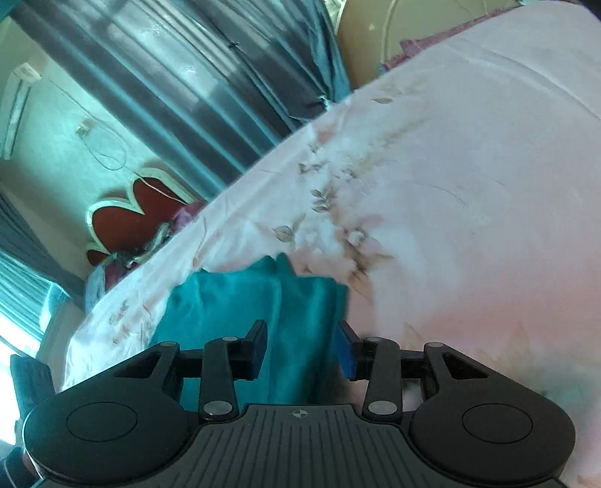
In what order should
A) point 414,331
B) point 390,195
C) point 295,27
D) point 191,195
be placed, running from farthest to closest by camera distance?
1. point 191,195
2. point 295,27
3. point 390,195
4. point 414,331

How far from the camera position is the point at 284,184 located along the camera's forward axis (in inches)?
15.36

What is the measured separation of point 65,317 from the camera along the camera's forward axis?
5.966 ft

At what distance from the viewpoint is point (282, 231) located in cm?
33.0

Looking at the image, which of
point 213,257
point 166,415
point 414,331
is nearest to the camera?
point 166,415

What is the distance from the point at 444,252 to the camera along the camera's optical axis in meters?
0.176

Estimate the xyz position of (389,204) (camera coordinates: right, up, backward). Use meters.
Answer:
(0.078, 0.050, -0.236)

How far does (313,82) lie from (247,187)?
113.5 centimetres

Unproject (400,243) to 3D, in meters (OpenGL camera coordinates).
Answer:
(0.076, 0.013, -0.206)

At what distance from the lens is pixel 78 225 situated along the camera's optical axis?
1.936 meters

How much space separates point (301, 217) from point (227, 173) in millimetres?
1435

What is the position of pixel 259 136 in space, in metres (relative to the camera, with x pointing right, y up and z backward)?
(-0.234, 0.695, -1.461)

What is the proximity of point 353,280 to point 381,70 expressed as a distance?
1.420 m

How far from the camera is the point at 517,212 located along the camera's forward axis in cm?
14.6

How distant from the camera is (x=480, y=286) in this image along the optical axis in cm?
14.5

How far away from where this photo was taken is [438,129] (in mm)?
242

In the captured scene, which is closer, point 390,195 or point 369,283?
point 369,283

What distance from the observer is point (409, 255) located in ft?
0.640

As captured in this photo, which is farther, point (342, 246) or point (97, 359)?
point (97, 359)

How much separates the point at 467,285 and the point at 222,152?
1.602 m

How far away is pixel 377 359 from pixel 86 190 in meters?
2.455

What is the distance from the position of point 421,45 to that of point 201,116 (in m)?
1.239
